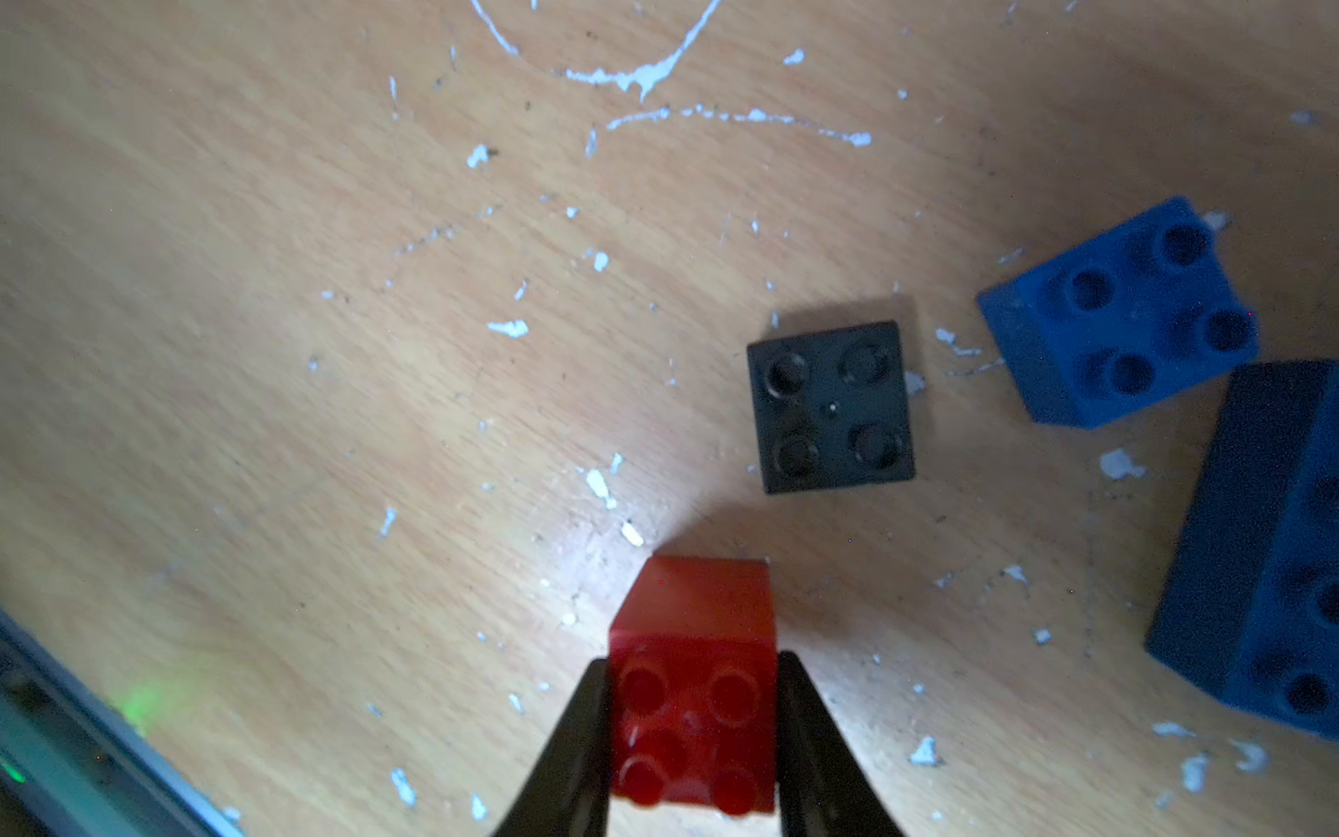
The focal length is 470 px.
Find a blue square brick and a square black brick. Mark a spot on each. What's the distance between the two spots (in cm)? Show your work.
Blue square brick: pixel (1118, 323), depth ≈ 9.1 cm
Square black brick: pixel (830, 385), depth ≈ 9.8 cm
Offset across the image ≈ 5.5 cm
Depth offset = 9.8 - 9.1 = 0.7 cm
Total distance = √(offset across the image² + depth offset²) = √(5.5² + 0.7²) = 5.5 cm
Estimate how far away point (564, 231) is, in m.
0.125
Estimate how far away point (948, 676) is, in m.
0.114
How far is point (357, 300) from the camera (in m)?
0.136
